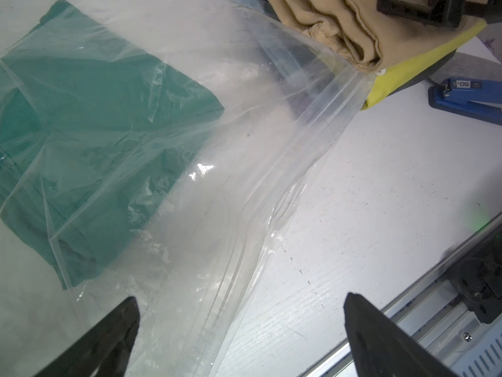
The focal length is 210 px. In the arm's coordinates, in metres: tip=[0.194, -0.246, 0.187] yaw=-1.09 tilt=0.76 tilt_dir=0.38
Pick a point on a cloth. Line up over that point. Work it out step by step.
Cloth: at (377, 40)
Spot straight below the gripper: (232, 271)
Offset right in the image ≈ 0.134 m
Offset up in the image ≈ 0.207 m
Image right, in the arm's axes = (cos(yaw), sin(yaw)) = (cos(-1.09), sin(-1.09)) = (0.462, -0.887)
Image up, in the arm's axes = (-sin(yaw), cos(yaw)) = (0.887, 0.462)
Move = offset right * image right + offset up * image up = 0.134 * (0.462, -0.887) + 0.207 * (0.887, 0.462) = (0.246, -0.023) m
New position = tip + move = (0.194, -0.246) + (0.246, -0.023) = (0.440, -0.269) m
Length of the move = sqrt(0.246^2 + (-0.023)^2) = 0.247 m
Lined up already (within 0.02 m)? 0.247 >= 0.02, so no
